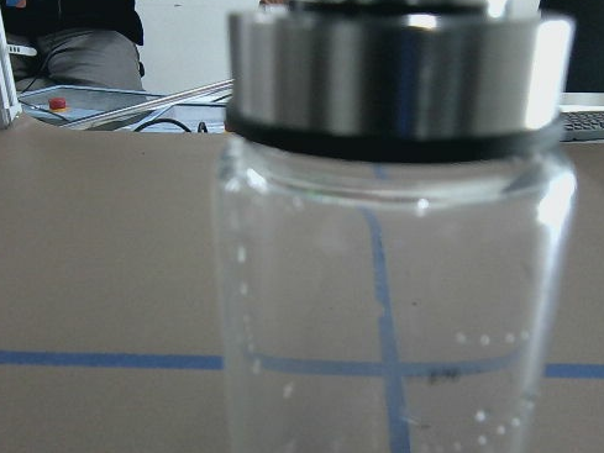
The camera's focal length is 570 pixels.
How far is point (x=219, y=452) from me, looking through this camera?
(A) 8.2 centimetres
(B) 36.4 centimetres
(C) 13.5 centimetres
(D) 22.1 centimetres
(D)
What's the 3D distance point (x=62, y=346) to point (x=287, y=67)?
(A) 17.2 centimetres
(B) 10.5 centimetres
(A)
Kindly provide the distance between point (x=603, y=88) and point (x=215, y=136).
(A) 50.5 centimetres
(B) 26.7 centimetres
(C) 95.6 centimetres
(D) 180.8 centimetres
(A)
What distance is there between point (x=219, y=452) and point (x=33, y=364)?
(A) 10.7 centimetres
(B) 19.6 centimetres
(A)
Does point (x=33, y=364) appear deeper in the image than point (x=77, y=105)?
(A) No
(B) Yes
(A)
